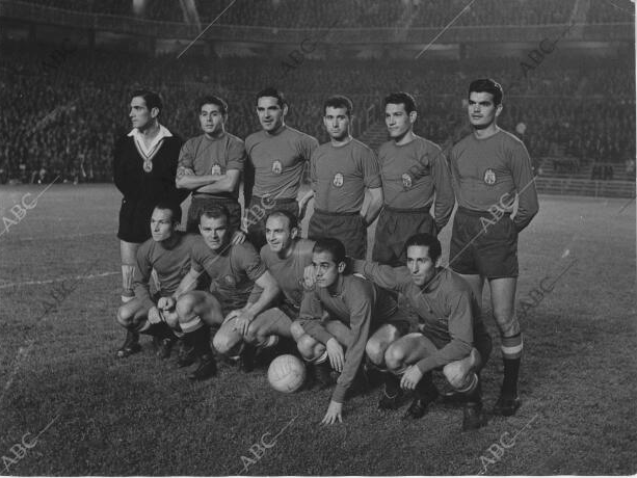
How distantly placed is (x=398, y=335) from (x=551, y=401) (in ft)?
3.12

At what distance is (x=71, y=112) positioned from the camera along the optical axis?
1629cm

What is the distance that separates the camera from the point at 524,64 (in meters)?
4.69

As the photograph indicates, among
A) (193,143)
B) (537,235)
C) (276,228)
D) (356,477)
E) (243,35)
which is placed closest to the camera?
(356,477)

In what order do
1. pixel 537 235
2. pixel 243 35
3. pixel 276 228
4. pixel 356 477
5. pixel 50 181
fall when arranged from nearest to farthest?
pixel 356 477 < pixel 276 228 < pixel 537 235 < pixel 243 35 < pixel 50 181

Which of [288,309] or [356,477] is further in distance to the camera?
[288,309]

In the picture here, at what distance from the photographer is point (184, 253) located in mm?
4050

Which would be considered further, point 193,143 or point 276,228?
point 193,143

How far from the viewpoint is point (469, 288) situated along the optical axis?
314 cm

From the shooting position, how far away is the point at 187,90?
16.4 meters

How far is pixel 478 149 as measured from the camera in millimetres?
3352

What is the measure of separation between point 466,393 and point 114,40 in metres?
15.5

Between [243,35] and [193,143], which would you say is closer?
[193,143]

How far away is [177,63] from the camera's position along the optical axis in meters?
17.2

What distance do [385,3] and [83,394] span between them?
14.2 m

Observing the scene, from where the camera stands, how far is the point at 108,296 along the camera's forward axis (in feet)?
19.3

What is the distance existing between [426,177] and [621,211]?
35.4 feet

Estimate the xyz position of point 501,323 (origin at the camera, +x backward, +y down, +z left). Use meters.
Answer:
(-3.35, 0.44, -0.95)

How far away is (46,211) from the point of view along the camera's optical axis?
1211 centimetres

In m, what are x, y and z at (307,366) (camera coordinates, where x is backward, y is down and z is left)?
(-3.76, 0.74, 0.07)

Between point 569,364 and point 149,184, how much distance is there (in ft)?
9.71

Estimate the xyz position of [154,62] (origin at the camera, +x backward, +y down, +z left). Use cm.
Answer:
(-1846, -501, 467)

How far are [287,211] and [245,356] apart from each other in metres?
0.92
